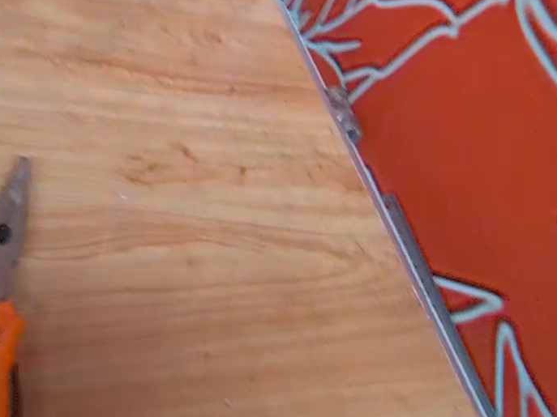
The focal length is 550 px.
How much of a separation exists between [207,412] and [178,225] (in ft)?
0.31

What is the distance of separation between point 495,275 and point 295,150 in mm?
154

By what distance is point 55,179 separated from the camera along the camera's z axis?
0.911 feet

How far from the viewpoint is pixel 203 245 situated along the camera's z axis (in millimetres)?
310

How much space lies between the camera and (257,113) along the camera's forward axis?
0.40m

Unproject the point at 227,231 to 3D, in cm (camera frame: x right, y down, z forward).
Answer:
(-3.2, 1.1, 32.5)

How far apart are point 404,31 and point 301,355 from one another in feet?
0.94

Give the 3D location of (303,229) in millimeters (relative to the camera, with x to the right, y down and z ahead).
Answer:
(13, 11, 361)

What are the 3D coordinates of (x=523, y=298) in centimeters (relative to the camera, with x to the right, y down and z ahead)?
(15.2, 5.1, 39.8)

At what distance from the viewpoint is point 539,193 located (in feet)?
1.28

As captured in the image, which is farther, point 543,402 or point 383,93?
point 383,93

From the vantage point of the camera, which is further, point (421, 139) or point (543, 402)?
point (421, 139)

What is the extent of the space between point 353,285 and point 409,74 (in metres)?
0.20

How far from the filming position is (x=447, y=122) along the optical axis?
43.9 centimetres

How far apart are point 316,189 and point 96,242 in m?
0.17

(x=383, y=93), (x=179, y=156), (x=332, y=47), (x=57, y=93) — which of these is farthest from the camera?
(x=332, y=47)

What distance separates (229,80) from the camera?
1.334 feet

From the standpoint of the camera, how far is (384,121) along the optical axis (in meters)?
0.49

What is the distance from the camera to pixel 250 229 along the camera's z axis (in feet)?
1.10

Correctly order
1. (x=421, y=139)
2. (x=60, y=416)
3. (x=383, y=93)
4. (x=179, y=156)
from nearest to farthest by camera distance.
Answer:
1. (x=60, y=416)
2. (x=179, y=156)
3. (x=421, y=139)
4. (x=383, y=93)

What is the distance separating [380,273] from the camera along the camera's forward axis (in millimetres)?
376

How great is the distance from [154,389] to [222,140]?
0.17m

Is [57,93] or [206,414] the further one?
[57,93]
